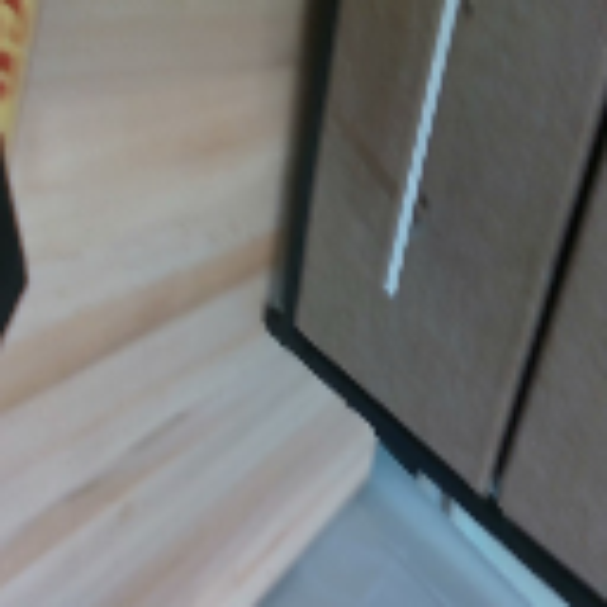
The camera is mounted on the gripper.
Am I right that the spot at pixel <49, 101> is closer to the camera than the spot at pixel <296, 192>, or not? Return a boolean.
true
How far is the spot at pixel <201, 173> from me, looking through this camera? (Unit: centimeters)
45.1
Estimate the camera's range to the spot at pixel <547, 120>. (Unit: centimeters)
37.0
